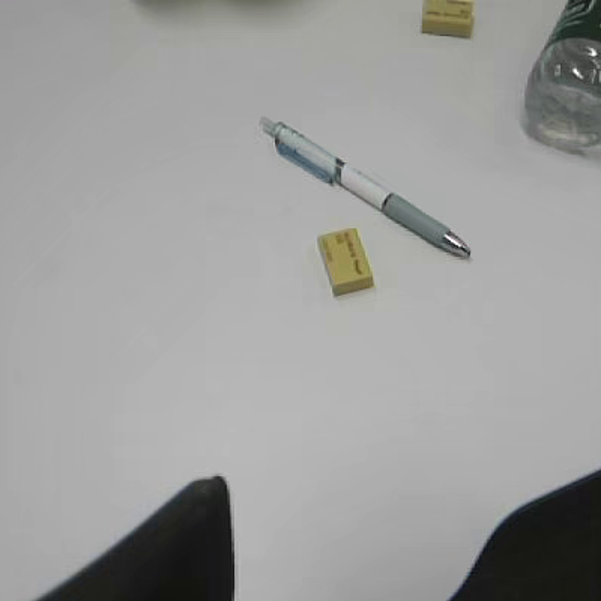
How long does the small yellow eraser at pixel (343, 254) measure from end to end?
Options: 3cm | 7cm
3cm

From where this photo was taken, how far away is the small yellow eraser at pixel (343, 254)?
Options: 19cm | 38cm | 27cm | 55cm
38cm

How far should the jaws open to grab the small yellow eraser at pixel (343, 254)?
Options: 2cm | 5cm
2cm

